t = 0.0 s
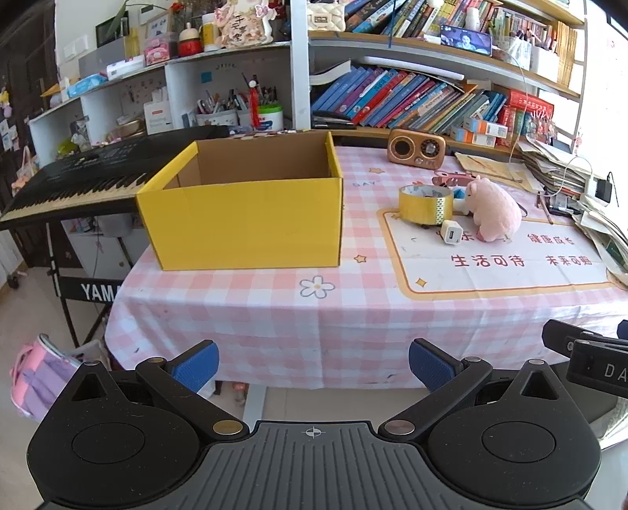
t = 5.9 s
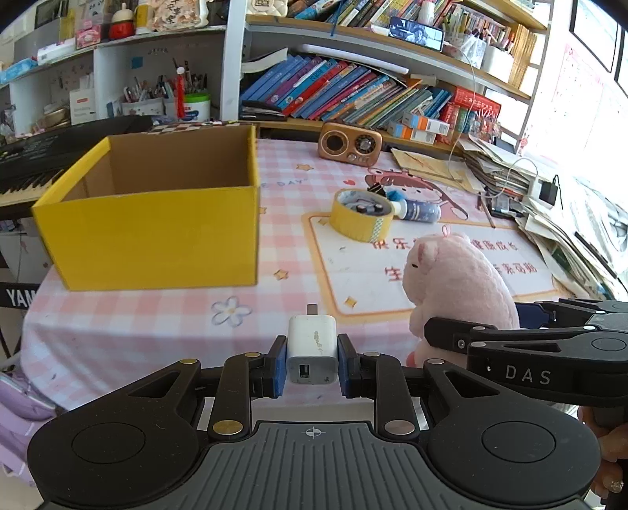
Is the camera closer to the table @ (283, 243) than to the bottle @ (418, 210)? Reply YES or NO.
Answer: YES
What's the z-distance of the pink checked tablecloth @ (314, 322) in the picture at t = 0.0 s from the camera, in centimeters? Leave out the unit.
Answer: 32.6
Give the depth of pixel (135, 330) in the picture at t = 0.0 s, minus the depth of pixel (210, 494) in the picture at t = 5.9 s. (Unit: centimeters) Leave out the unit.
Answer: 32.1
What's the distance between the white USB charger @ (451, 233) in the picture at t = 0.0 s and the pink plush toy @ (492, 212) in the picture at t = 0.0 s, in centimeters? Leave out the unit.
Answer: 8.0
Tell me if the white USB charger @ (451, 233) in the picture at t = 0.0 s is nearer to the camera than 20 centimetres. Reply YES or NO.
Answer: NO
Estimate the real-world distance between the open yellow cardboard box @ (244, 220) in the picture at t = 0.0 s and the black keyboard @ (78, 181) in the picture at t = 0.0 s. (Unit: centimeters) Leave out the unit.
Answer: 74.3
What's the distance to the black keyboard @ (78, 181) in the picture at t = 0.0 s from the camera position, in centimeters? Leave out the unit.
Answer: 63.6
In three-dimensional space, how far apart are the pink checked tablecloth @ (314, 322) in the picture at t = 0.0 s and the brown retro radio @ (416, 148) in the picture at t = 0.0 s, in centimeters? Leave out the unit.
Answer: 50.4
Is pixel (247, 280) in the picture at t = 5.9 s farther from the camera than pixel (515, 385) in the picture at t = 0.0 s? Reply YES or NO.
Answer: YES
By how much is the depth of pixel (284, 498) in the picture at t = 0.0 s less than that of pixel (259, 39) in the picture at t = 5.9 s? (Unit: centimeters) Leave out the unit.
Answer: 66.1
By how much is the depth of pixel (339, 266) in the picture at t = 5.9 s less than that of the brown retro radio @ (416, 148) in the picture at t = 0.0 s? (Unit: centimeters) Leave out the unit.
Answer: 25.3
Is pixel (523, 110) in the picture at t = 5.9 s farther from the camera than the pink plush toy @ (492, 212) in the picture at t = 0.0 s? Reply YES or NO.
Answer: YES
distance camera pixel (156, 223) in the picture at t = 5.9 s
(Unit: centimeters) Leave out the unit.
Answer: 23.1
